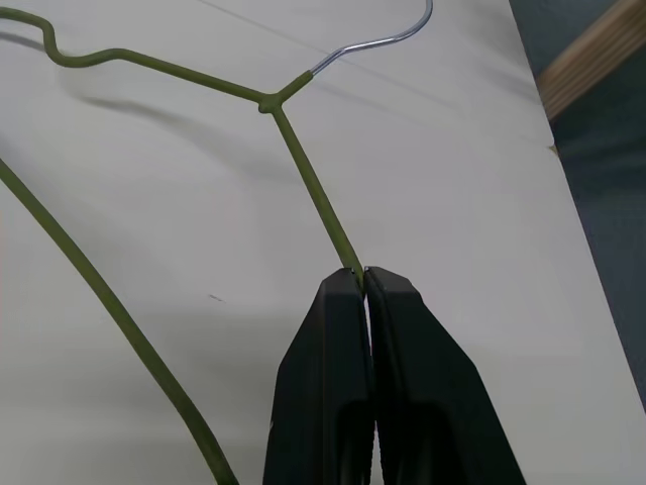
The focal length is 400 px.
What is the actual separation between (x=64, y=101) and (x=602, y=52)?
47.4cm

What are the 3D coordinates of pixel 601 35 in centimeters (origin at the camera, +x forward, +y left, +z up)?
(38.2, -27.6, 20.3)

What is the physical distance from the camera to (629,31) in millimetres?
367

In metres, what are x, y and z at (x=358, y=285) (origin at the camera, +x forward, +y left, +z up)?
(0.094, -0.010, -0.010)

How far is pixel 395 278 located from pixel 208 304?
0.312 ft

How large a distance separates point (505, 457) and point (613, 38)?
1.555 feet

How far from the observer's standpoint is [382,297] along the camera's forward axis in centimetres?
7.8

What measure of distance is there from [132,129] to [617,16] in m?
0.44

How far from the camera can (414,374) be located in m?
0.06

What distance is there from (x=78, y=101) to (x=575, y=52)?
45.3 cm

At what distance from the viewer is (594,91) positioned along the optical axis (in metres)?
0.47

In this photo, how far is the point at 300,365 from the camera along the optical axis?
0.07 metres

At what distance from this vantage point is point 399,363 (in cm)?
6.5

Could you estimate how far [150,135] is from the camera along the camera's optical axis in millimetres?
191

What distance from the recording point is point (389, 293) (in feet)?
0.26

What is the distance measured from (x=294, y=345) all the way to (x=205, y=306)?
0.10 m

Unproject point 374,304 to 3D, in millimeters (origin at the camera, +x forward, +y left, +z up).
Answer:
(79, -11, -12)

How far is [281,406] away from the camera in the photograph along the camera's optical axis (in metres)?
0.06
